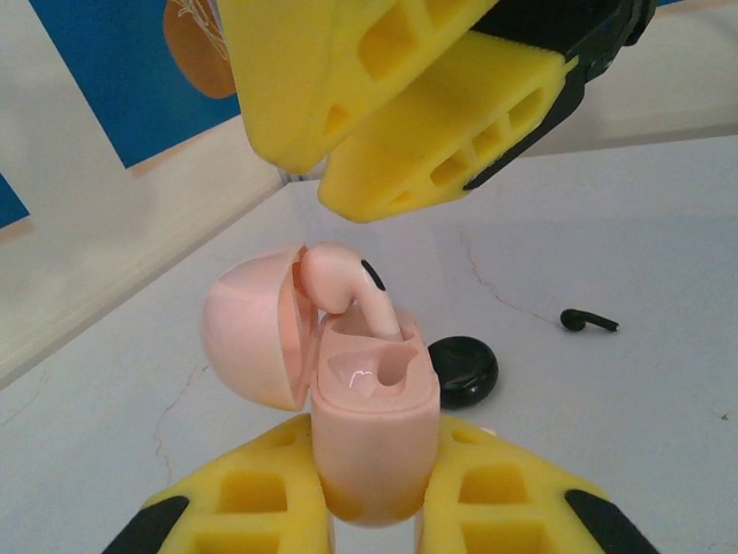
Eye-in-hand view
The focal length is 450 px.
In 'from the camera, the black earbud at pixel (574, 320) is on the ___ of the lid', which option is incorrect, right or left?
left
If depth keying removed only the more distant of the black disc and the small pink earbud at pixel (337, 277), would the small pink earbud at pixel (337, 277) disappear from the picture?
no
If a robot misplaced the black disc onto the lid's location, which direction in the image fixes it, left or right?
right
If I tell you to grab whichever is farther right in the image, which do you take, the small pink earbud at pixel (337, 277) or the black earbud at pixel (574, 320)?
the black earbud
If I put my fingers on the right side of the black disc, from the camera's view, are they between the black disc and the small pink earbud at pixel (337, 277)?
no
